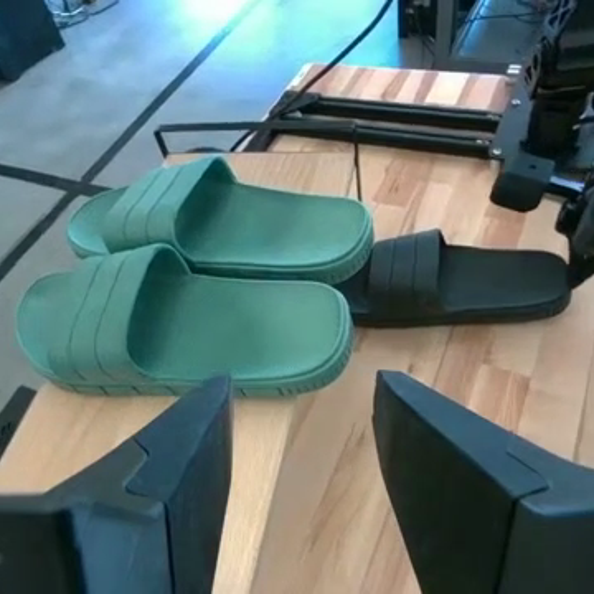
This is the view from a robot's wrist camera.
i need the depth for the teal slide at column 248, row 231
(Unit: cm)
43.3 centimeters
Figure out the distance from the fingertips to the black slide at column 428, row 282. (Unit: cm)
44.4 centimeters
Which way is the teal slide at column 248, row 231 from the fingertips, left or right, and how far? (Unit: cm)
1.9 centimeters left
